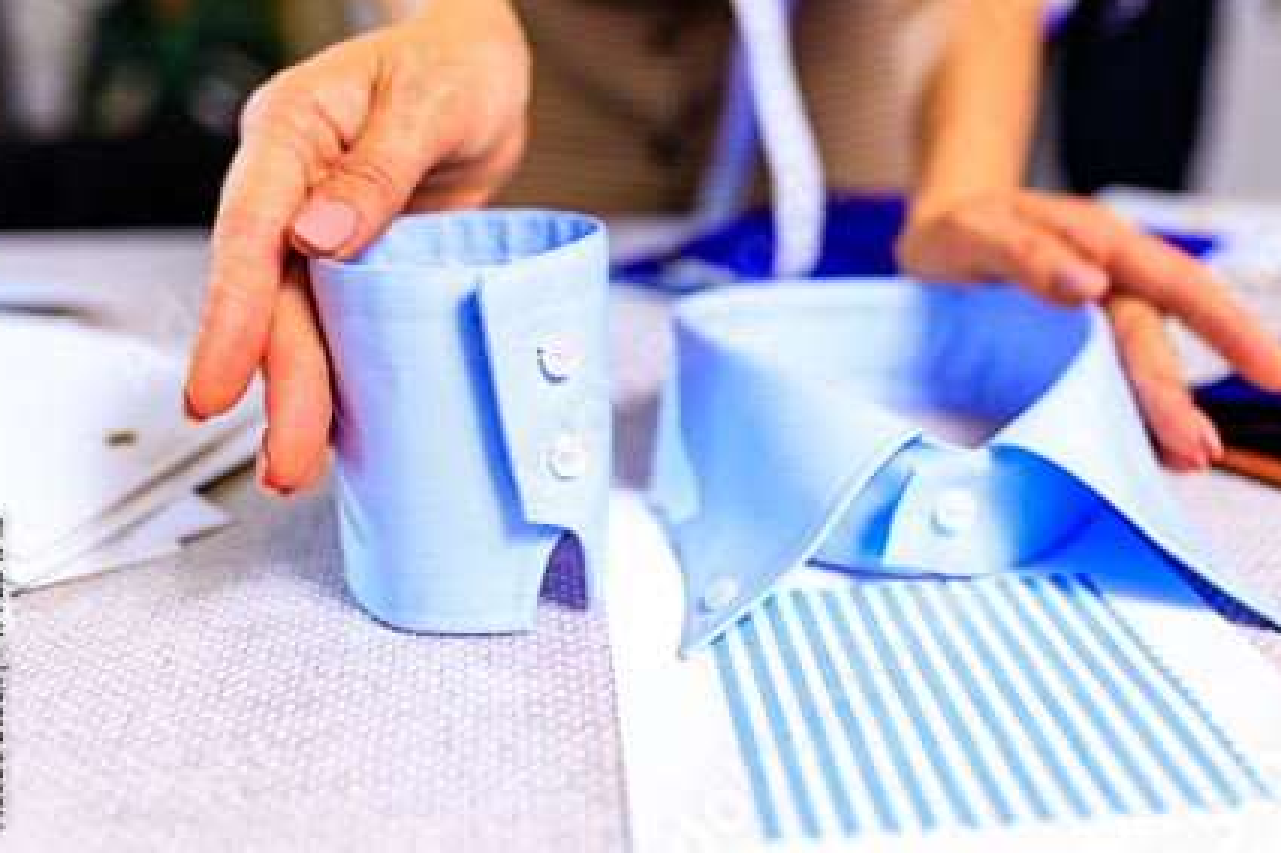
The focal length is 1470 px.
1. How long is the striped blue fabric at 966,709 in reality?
around 11.5 cm
